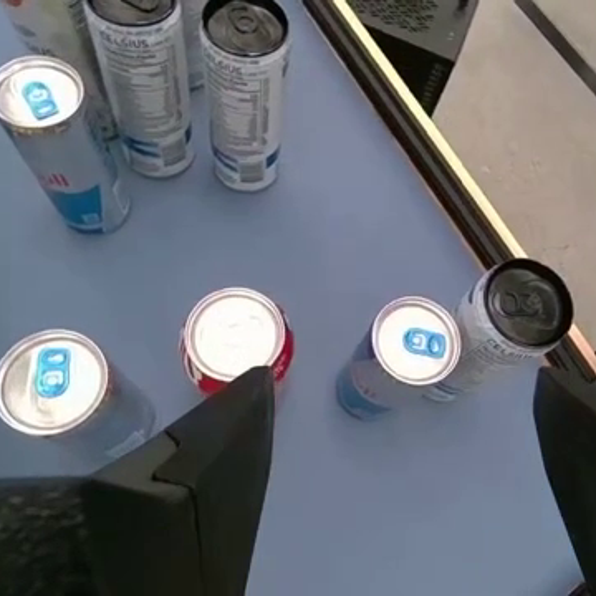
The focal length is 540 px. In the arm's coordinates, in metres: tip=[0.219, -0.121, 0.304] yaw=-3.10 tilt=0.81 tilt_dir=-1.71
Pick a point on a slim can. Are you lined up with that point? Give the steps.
Slim can: at (67, 398)
Where the gripper would land if lowered vertically: (301, 502)
Error right in the picture ≈ -0.125 m
Error up in the picture ≈ 0.036 m
Picture right, in the arm's axes = (cos(yaw), sin(yaw)) = (cos(-3.10), sin(-3.10)) = (-0.999, -0.042)
Picture up, in the arm's axes = (-sin(yaw), cos(yaw)) = (0.042, -0.999)
Move = error right × picture right + error up × picture up = -0.125 × (-0.999, -0.042) + 0.036 × (0.042, -0.999) = (0.126, -0.031) m
New position = tip + move = (0.219, -0.121) + (0.126, -0.031) = (0.345, -0.152) m
Length of the move = √(0.126² + (-0.031)²) = 0.130 m
Lined up (within 0.02 m)? 0.130 ≥ 0.02, so no
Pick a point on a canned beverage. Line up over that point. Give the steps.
Canned beverage: at (136, 25)
Where the gripper would land if lowered vertically: (301, 502)
Error right in the picture ≈ -0.125 m
Error up in the picture ≈ 0.254 m
Picture right, in the arm's axes = (cos(yaw), sin(yaw)) = (cos(-3.10), sin(-3.10)) = (-0.999, -0.042)
Picture up, in the arm's axes = (-sin(yaw), cos(yaw)) = (0.042, -0.999)
Move = error right × picture right + error up × picture up = -0.125 × (-0.999, -0.042) + 0.254 × (0.042, -0.999) = (0.136, -0.248) m
New position = tip + move = (0.219, -0.121) + (0.136, -0.248) = (0.355, -0.369) m
Length of the move = √(0.136² + (-0.248)²) = 0.283 m
Lined up before moving (within 0.02 m)? 0.283 ≥ 0.02, so no
